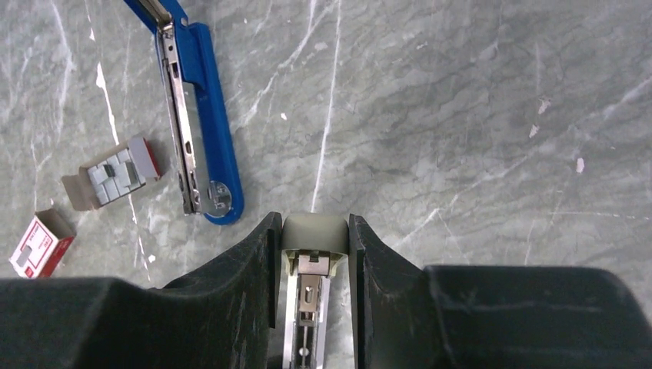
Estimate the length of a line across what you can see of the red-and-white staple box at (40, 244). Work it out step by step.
Actual size ≈ 4.1 cm
Endpoints: (24, 235), (62, 256)
Size in the image = √((62 - 24)² + (256 - 235)²) = 43 px
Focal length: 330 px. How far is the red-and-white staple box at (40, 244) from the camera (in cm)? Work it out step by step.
Depth = focal length × actual size / size in the image = 330 × 4.1 / 43 = 31.5 cm
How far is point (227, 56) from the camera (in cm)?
25.1
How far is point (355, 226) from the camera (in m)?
0.13
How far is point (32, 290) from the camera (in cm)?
3.3
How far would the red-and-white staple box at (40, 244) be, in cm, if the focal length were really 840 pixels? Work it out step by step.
Depth = focal length × actual size / size in the image = 840 × 4.1 / 43 = 80.1 cm
